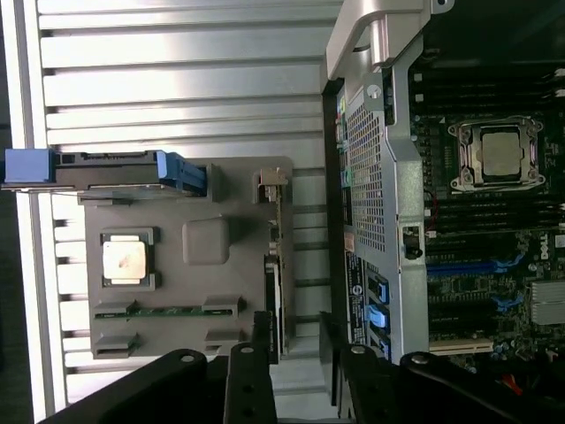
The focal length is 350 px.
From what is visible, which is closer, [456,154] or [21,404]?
[456,154]

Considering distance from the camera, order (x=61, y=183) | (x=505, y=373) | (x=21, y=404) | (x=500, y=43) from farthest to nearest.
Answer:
(x=21, y=404) > (x=505, y=373) > (x=500, y=43) > (x=61, y=183)

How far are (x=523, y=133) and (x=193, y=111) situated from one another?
1.132ft

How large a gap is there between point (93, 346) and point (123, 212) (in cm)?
13.8

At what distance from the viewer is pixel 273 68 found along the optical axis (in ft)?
1.224

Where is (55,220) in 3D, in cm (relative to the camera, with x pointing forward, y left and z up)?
(37.1, 24.5, -1.0)

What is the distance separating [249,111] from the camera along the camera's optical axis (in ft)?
1.226

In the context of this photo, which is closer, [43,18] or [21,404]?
[43,18]

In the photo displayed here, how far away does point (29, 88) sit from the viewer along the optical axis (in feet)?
1.207

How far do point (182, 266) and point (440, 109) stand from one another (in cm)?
31.4

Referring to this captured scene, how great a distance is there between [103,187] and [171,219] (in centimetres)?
15.1

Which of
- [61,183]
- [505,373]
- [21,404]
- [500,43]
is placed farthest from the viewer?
[21,404]

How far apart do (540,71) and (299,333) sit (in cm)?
37.3

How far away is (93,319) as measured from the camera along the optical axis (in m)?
0.338

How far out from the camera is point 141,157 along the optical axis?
0.217 meters

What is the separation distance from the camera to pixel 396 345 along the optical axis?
218 millimetres

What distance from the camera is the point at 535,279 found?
36.6 cm

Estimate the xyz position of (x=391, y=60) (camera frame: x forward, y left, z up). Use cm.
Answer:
(21.4, -6.7, 9.3)

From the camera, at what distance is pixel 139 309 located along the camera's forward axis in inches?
14.17

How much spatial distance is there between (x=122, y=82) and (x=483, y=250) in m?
0.420

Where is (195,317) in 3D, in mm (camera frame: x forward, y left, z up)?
(342, 86, -104)

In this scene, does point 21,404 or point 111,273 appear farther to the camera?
point 21,404

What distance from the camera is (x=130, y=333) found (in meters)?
0.365
